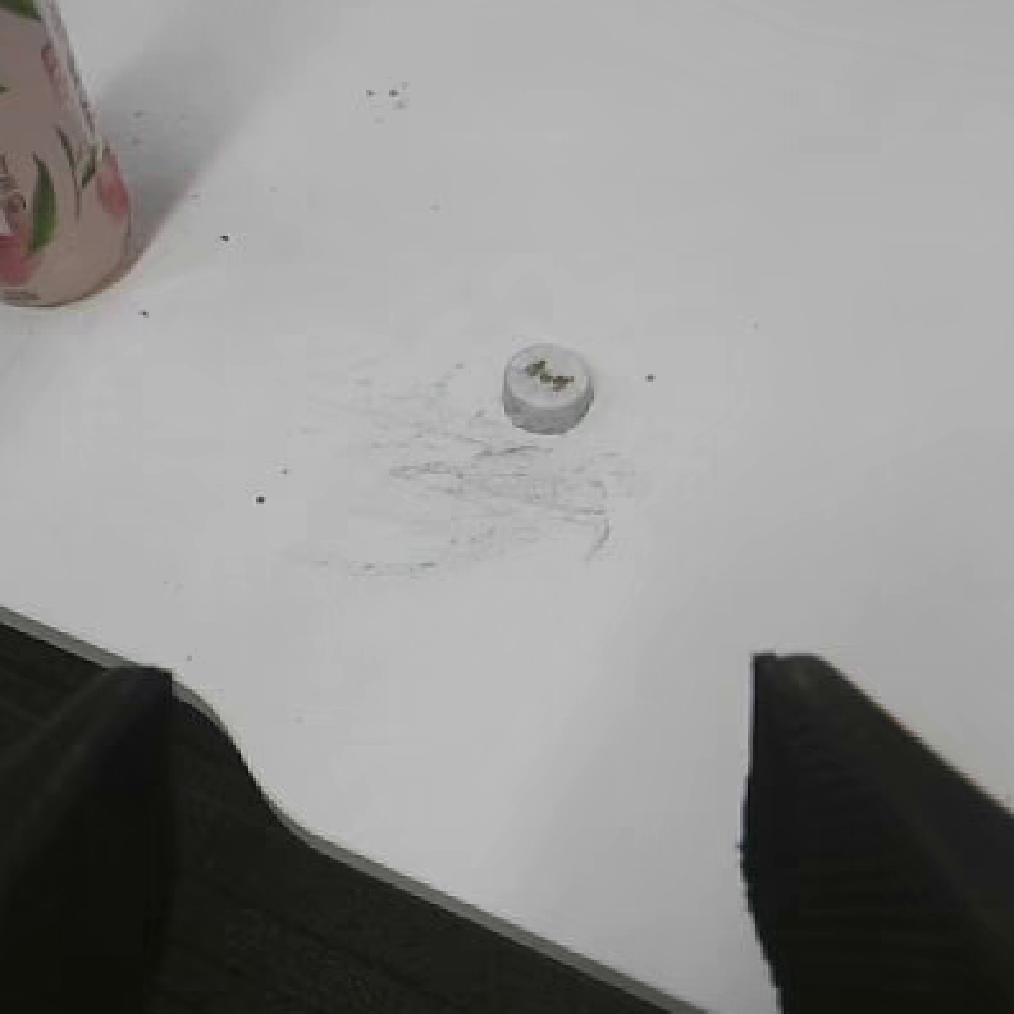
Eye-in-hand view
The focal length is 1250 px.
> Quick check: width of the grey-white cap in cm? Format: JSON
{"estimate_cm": 2.9}
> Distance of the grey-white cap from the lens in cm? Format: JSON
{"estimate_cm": 41.4}
